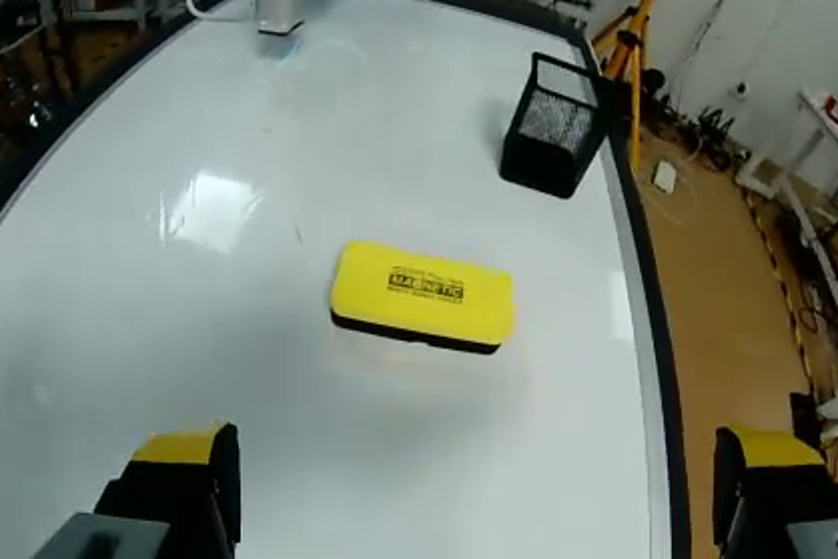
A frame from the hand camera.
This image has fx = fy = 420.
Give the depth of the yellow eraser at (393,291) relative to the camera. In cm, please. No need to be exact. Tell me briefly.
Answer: The yellow eraser at (393,291) is at a depth of 25 cm.
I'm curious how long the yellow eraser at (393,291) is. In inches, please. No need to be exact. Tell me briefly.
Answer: Along its longest axis, the yellow eraser at (393,291) measures 4 in.
